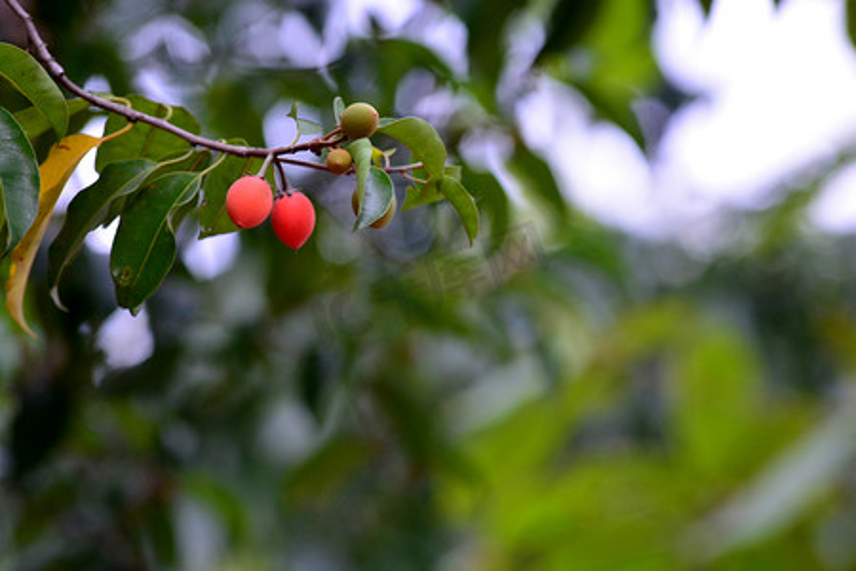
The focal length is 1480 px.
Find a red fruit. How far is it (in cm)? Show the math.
Pixel: (293, 219)
Endpoints: (293, 248), (295, 191)
Span in pixels = √((295 − 293)² + (248 − 191)²) = 57 px
Actual span ≈ 1.6 cm
Depth = focal length × actual span / span in pixels = 1480 × 1.6 / 57 = 41.5 cm
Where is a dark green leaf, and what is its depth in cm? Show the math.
Pixel: (92, 212)
Endpoints: (48, 284), (137, 158)
Span in pixels = √((137 − 48)² + (284 − 158)²) = 154 px
Actual span ≈ 4.3 cm
Depth = focal length × actual span / span in pixels = 1480 × 4.3 / 154 = 41.3 cm
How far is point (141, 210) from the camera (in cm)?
40.7
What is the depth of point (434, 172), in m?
0.41
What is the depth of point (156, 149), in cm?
43.6
